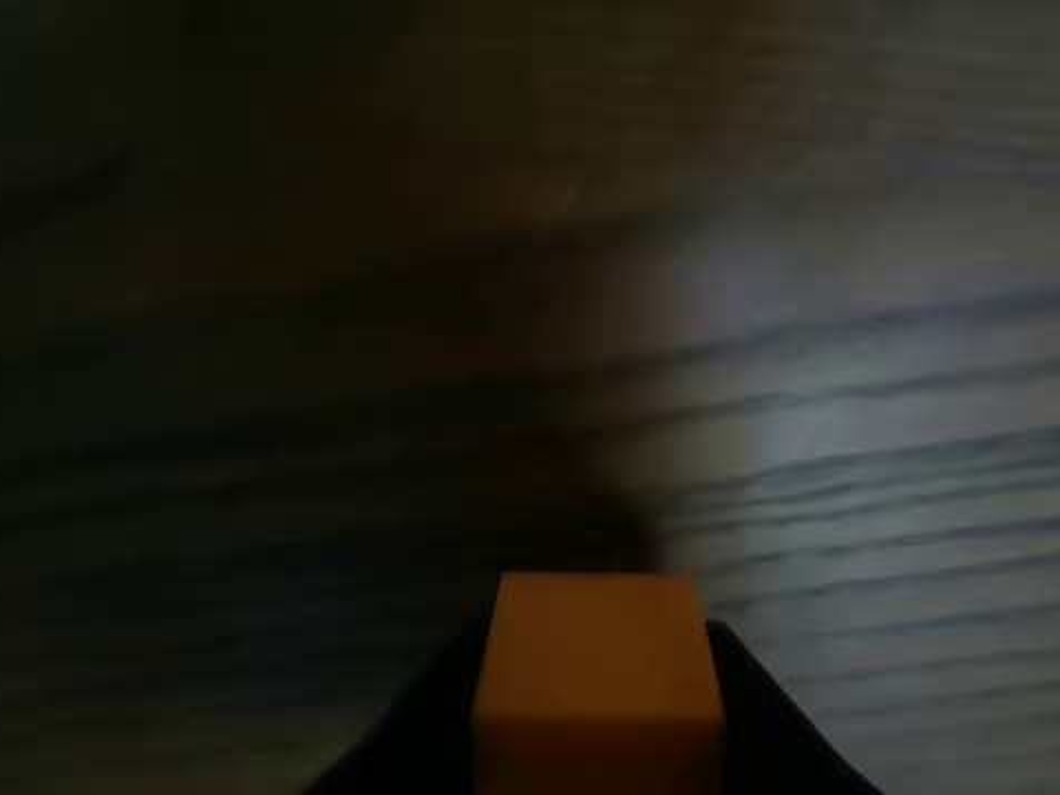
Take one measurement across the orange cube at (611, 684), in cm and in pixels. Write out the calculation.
Real span ≈ 2.6 cm
Endpoints: (480, 684), (716, 684)
Span in pixels = 716 - 480 = 236 px
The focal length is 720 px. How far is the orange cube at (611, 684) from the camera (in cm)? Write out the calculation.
Depth = focal length · real span / span in pixels = 720 · 2.6 / 236 = 7.9 cm
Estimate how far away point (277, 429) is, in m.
0.099
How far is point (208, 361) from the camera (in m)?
0.096
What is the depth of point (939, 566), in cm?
11.5
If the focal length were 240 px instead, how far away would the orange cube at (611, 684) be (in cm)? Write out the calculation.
Depth = focal length · real span / span in pixels = 240 · 2.6 / 236 = 2.6 cm
